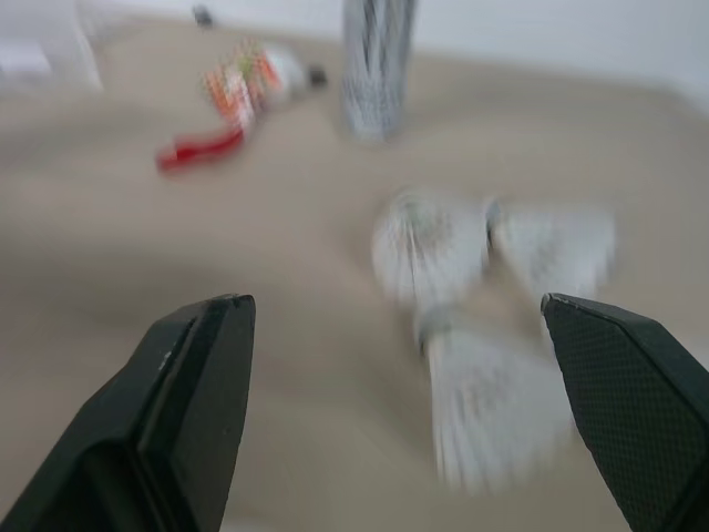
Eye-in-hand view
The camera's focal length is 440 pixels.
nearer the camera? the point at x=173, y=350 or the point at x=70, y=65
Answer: point at x=173, y=350
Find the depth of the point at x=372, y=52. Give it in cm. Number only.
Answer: 32.0
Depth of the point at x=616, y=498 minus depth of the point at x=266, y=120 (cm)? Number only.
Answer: -31.4
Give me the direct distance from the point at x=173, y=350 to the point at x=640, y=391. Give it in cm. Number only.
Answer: 7.4
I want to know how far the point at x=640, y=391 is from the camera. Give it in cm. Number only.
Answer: 6.8
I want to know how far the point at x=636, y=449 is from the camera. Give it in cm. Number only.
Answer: 6.9
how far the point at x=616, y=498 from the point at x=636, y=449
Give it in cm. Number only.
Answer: 1.2
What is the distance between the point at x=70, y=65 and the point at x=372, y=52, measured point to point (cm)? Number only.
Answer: 32.0
